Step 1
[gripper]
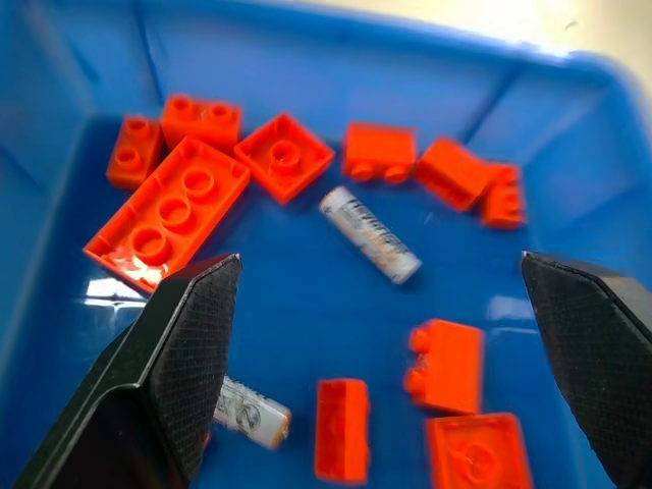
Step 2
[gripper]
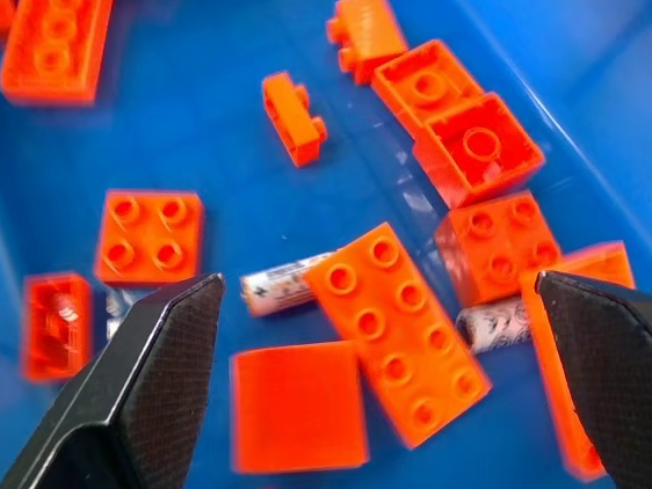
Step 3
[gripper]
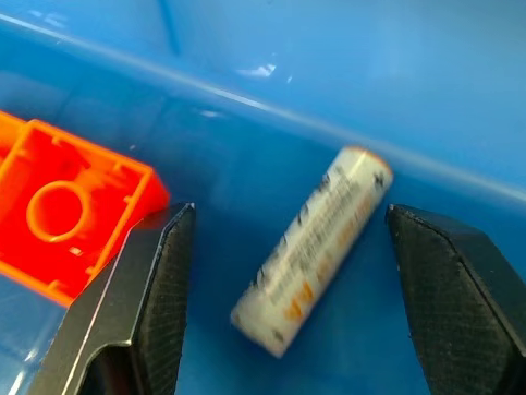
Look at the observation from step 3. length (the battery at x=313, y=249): 5.0 centimetres
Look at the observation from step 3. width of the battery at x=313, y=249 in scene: 1.4 centimetres
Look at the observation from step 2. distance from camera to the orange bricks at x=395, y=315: 13.3 centimetres
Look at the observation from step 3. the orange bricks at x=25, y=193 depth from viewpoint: 10.3 centimetres
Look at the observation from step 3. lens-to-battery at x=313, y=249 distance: 9.5 centimetres
